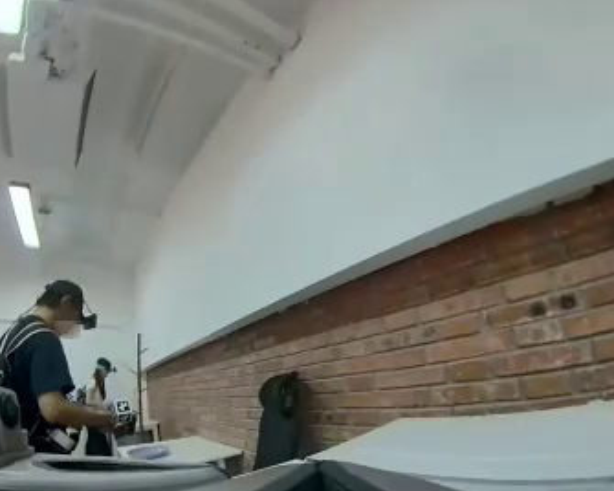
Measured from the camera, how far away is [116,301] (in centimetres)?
344.0

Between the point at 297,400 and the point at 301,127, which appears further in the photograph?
the point at 301,127

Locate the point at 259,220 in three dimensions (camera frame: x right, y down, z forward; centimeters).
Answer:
(-21.8, -11.7, 130.5)

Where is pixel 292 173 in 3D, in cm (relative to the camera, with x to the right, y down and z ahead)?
(-6.1, -30.0, 118.2)

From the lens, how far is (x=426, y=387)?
0.658m

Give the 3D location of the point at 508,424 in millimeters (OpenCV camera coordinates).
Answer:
(295, 238, 282)

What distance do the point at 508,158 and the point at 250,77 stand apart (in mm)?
1894

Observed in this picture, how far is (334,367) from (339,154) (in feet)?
2.484

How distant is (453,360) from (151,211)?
351.4cm

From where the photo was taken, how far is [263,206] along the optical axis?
1.308 meters

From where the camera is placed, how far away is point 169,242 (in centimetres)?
266.3

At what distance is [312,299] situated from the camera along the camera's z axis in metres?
1.115

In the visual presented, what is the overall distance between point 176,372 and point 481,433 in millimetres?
2688

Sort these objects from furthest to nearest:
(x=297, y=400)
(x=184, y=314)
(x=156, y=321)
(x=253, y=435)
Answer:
(x=156, y=321) → (x=184, y=314) → (x=253, y=435) → (x=297, y=400)

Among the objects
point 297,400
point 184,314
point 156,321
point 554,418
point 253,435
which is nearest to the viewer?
point 554,418

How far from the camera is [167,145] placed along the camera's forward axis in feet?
8.104

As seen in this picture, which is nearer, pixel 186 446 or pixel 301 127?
pixel 301 127

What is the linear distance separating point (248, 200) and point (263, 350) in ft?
2.509

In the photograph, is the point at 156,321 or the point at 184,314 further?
the point at 156,321

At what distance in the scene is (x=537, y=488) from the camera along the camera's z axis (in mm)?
119

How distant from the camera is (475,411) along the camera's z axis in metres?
0.536

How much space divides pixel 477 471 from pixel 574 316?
52.9 cm

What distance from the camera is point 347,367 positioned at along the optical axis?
889mm
